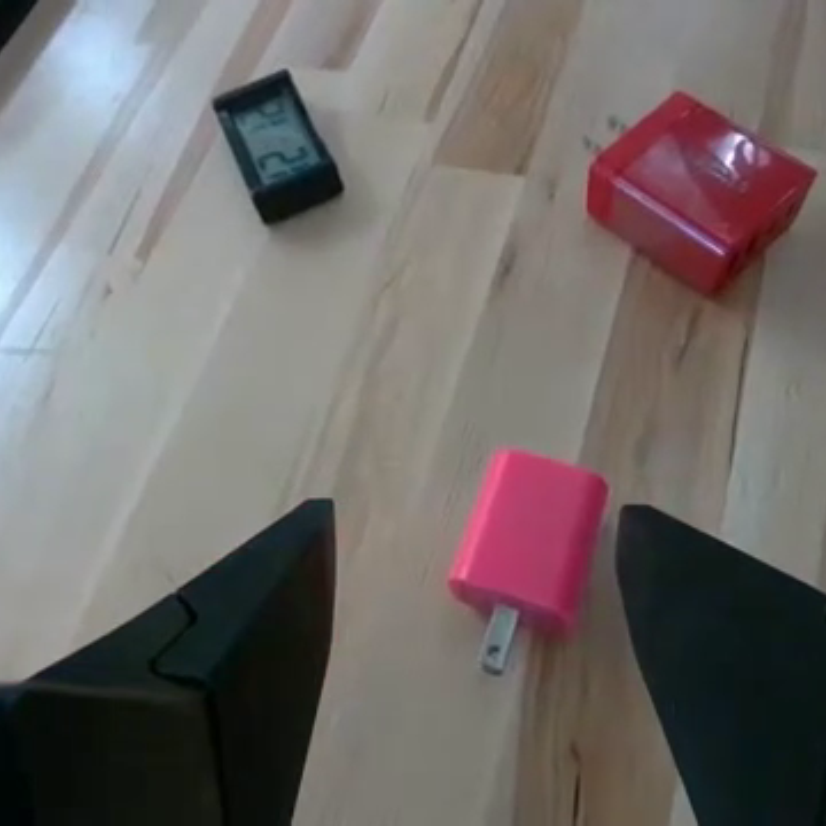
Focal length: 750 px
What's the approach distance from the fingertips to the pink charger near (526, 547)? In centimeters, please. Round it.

7 centimeters

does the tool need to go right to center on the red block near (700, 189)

yes

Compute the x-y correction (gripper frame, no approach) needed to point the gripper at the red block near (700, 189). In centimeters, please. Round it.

8 centimeters right, 4 centimeters up

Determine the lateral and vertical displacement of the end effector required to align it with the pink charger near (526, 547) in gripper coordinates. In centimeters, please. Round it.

2 centimeters right, 4 centimeters down

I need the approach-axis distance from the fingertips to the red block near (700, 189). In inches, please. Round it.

6 inches

